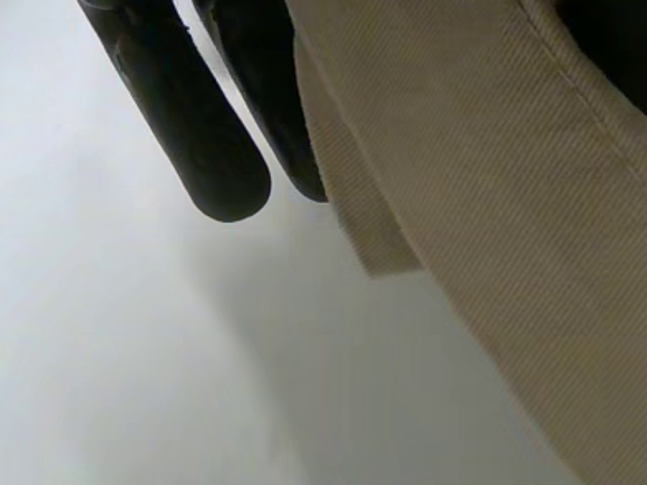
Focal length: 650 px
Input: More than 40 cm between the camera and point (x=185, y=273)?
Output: Nope.
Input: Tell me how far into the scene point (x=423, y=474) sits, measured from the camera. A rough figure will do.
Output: About 14 cm.
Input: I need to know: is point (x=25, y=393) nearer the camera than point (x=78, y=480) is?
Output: Nope.
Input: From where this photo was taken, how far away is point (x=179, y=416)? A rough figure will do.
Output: About 18 cm.
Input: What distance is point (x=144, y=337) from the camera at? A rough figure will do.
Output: About 20 cm.
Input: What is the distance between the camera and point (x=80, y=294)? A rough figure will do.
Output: About 23 cm.
